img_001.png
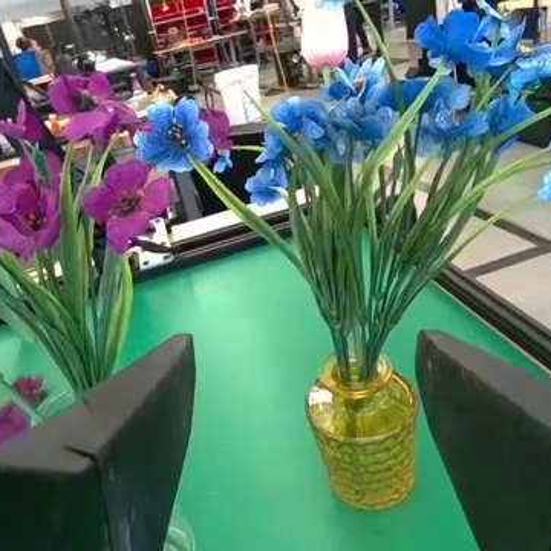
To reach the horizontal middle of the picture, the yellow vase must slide left.
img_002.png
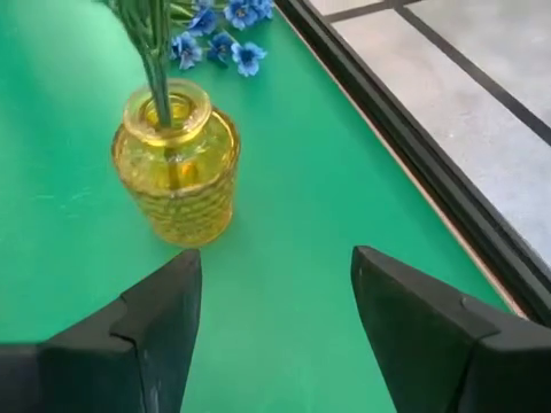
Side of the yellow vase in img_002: left.
